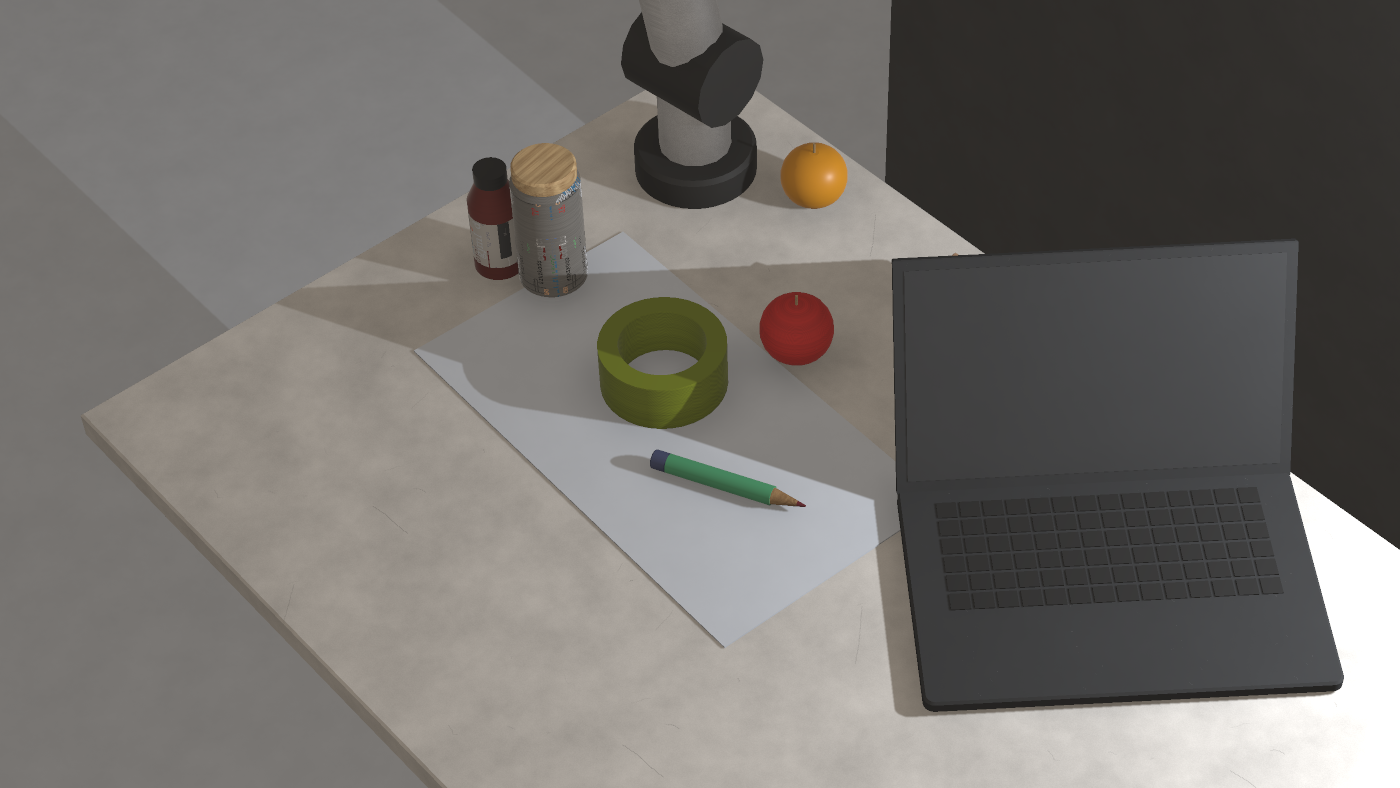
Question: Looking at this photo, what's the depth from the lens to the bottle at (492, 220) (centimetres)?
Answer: The distance between the lens and the bottle at (492, 220) is 226 cm.

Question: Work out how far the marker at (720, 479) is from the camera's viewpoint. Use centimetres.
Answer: The distance from the camera to the marker at (720, 479) is 212 cm.

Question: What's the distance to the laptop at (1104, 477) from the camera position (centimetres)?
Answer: The depth of the laptop at (1104, 477) is 211 cm.

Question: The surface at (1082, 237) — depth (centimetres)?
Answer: The z-distance from the camera to the surface at (1082, 237) is 266 cm.

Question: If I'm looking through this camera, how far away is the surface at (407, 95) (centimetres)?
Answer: In this image, the depth of the surface at (407, 95) is roughly 349 cm.

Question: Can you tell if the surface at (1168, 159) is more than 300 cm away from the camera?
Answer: Nope

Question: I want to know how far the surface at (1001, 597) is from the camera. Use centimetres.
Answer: The range from the camera to the surface at (1001, 597) is 203 cm.

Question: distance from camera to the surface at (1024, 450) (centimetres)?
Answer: The depth of the surface at (1024, 450) is 210 cm.

